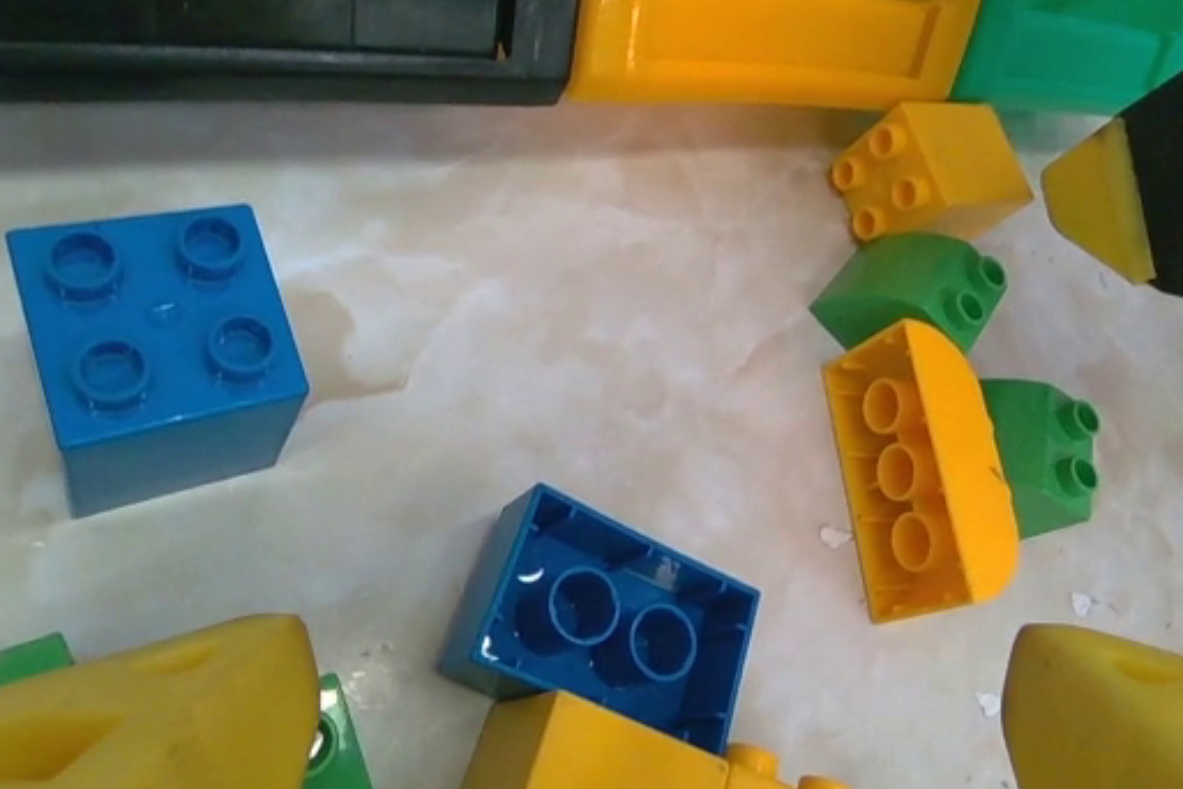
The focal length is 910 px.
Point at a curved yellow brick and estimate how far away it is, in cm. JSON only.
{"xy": [918, 474], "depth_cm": 20.3}
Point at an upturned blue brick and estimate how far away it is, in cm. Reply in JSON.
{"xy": [600, 617], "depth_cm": 15.7}
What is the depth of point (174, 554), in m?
0.15
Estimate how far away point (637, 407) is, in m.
0.20
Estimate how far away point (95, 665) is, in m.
0.08
